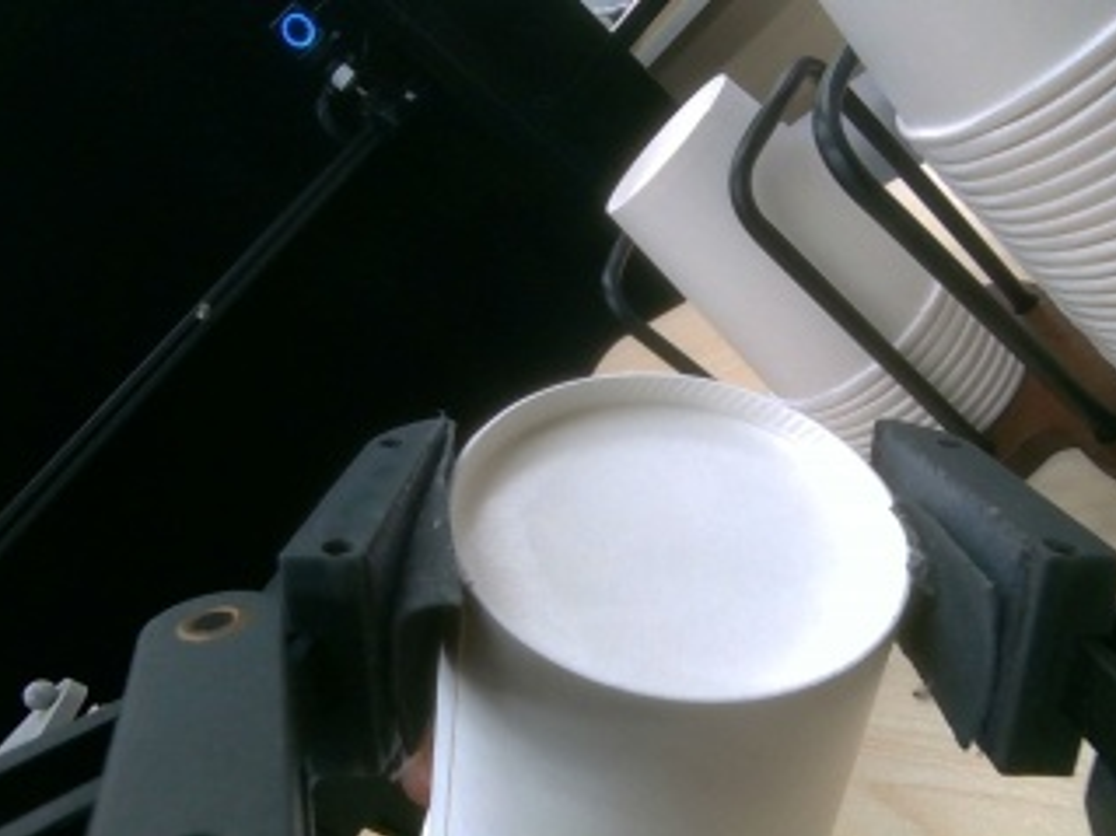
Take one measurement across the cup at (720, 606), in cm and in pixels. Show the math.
Actual size ≈ 4.6 cm
Endpoints: (463, 606), (904, 606)
Size in the image = 904 − 463 = 441 px
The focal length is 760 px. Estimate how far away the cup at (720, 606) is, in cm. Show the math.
Depth = focal length × actual size / size in the image = 760 × 4.6 / 441 = 7.9 cm
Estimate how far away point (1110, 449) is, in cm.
20.0
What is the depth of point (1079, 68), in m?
0.136
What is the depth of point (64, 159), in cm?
107.6
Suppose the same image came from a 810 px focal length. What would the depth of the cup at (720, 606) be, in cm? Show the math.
Depth = focal length × actual size / size in the image = 810 × 4.6 / 441 = 8.4 cm
